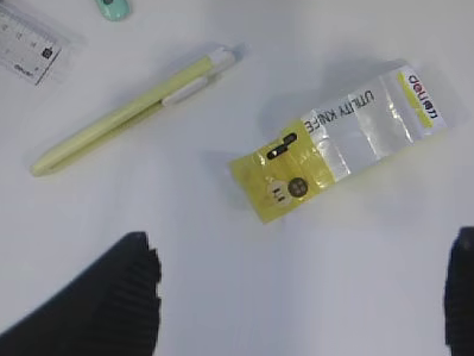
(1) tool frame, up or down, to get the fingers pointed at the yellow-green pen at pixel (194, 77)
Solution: down
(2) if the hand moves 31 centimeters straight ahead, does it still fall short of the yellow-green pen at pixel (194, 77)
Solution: no
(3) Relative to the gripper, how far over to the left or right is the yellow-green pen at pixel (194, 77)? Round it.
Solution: 5 centimeters left
